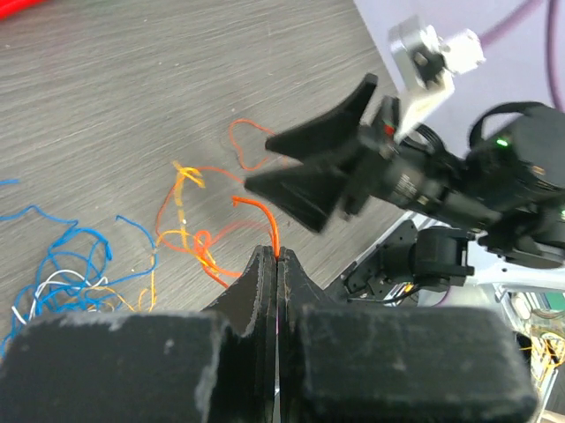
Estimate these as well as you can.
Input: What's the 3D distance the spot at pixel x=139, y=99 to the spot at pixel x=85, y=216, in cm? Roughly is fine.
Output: It's about 15 cm.
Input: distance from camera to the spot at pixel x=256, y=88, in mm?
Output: Somewhere near 507 mm.
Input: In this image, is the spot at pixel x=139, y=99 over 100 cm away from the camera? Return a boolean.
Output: false
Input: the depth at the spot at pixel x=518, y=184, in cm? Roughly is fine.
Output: 22 cm, roughly.
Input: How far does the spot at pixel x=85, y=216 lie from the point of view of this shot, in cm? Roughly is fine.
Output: I'd estimate 36 cm.
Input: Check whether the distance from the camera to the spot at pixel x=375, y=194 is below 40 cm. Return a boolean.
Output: true
